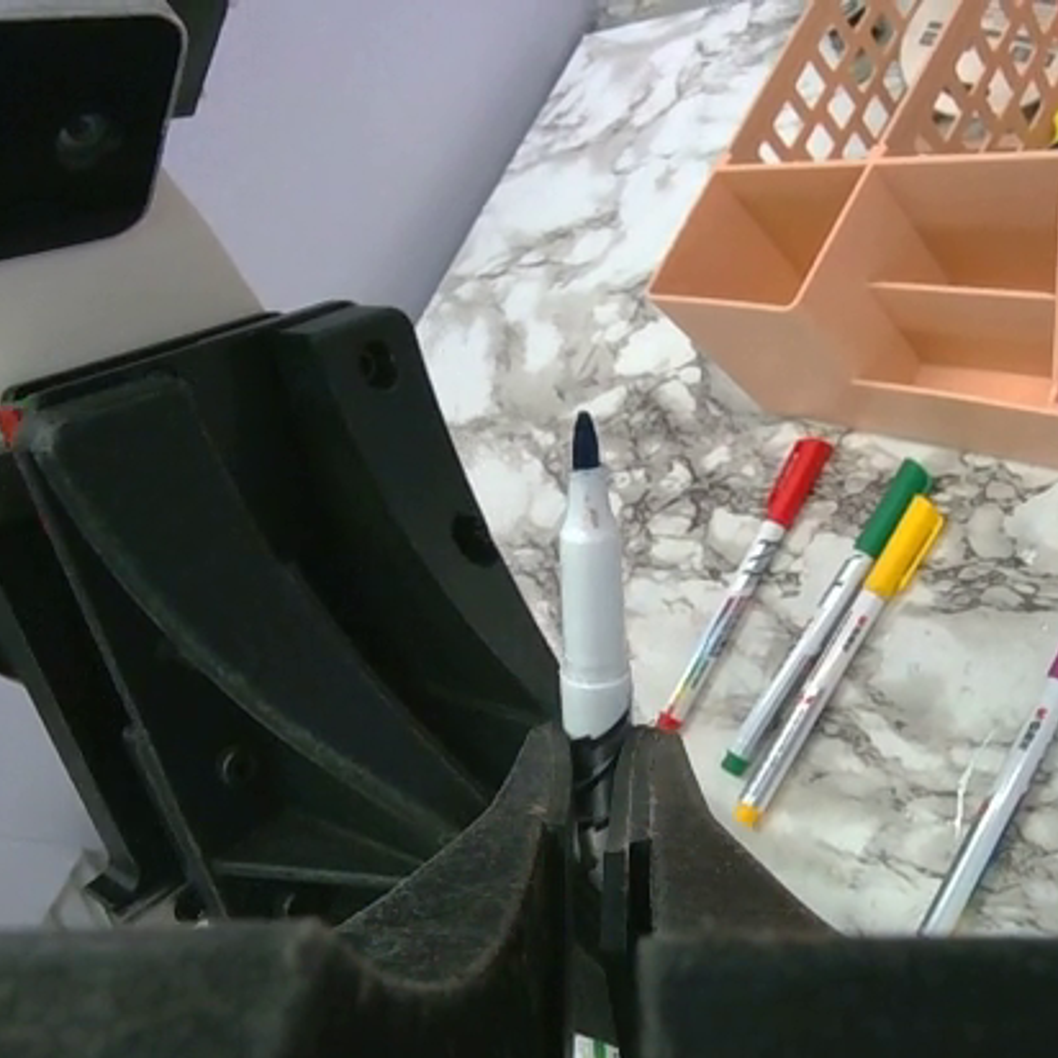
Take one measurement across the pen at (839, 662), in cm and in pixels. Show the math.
Actual span ≈ 13.7 cm
Edge pixels: (746, 823), (931, 506)
Span in the image = √((931 − 746)² + (823 − 506)²) = 367 px
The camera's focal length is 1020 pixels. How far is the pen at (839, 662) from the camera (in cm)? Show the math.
Distance = focal length × actual span ÷ span in the image = 1020 × 13.7 ÷ 367 = 38.1 cm
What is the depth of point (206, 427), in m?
0.156
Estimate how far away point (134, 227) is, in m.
0.160
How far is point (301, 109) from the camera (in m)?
0.668
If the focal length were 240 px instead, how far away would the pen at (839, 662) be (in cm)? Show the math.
Distance = focal length × actual span ÷ span in the image = 240 × 13.7 ÷ 367 = 9.0 cm
